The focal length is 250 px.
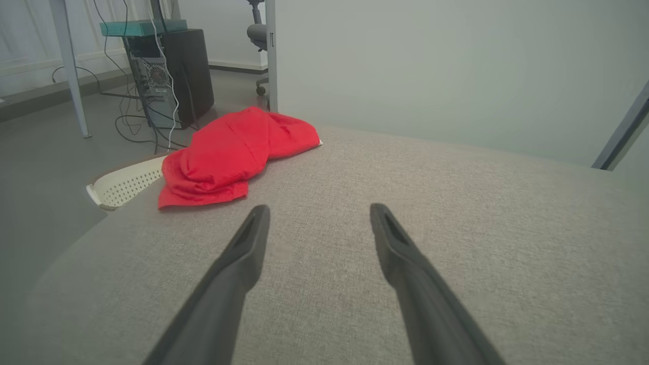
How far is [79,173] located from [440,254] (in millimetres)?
1315

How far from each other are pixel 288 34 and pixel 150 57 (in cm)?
82.3

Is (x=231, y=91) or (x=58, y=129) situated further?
(x=231, y=91)

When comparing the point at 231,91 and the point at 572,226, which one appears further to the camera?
the point at 231,91

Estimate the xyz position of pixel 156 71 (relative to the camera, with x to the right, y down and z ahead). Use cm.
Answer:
(-77.9, -51.8, 116.1)

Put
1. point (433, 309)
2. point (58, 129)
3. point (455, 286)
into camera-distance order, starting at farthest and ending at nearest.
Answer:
point (58, 129) > point (455, 286) > point (433, 309)

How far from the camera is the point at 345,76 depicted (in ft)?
2.348

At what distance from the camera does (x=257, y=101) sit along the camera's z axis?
1.868m

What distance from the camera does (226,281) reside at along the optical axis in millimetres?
68

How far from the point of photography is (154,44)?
3.565 ft

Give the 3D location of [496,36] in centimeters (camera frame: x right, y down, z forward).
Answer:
(40.4, -34.5, 58.7)

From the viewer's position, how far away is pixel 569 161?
68.1 cm

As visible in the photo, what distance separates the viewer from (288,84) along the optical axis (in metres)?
0.768

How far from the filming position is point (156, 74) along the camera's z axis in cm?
117.2

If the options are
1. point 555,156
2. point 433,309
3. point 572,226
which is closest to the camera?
point 433,309

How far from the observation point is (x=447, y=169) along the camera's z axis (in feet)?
1.165

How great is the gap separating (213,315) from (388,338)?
0.510 ft

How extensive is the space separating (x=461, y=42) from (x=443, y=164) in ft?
1.405

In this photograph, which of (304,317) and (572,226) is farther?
(572,226)

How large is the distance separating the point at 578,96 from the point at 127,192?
1286 mm

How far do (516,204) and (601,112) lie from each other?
60.6cm

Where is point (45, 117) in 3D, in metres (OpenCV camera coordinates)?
(-1.714, -0.405, 1.460)

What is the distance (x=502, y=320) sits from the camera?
180 mm
